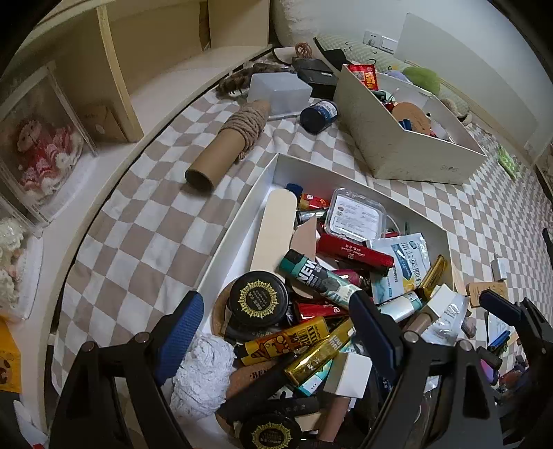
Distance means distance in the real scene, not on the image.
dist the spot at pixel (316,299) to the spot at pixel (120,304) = 20.5 centimetres
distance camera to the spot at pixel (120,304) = 17.7 centimetres
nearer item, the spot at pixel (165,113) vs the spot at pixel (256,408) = The spot at pixel (256,408)
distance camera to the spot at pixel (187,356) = 13.5 centimetres
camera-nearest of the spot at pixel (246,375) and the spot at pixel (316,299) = The spot at pixel (246,375)
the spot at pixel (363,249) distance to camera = 19.6 centimetres
